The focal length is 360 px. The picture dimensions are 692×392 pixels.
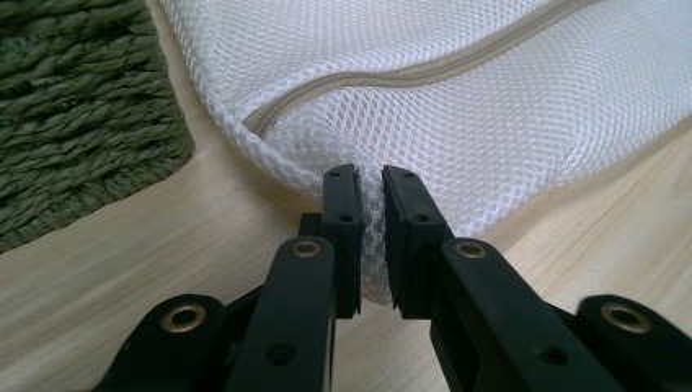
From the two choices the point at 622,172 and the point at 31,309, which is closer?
the point at 31,309

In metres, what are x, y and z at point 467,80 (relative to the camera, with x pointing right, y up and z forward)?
(0.054, 0.051, 0.156)

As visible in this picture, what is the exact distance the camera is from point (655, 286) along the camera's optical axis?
0.454 feet

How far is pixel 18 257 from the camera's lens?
10.8cm

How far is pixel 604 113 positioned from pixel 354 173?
12.9cm

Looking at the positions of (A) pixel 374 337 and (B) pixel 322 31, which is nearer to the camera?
(A) pixel 374 337

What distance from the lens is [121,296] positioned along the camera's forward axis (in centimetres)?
10.8

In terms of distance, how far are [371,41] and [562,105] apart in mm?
87

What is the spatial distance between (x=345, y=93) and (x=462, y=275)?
84 millimetres

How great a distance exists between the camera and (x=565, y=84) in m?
0.160

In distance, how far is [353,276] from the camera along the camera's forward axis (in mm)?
80

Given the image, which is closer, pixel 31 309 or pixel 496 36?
pixel 31 309

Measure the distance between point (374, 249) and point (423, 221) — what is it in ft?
0.064

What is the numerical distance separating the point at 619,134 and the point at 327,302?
6.37 inches

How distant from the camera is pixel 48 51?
0.238 feet

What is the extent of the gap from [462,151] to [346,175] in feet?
0.193

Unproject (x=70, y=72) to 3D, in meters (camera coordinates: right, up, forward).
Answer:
(-0.063, 0.028, 0.080)

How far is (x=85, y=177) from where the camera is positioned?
0.105 metres

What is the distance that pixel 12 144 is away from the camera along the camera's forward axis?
0.086 meters

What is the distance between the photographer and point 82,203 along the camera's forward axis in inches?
4.40

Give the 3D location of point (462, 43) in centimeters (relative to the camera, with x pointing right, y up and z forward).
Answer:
(5.3, 7.0, 16.1)
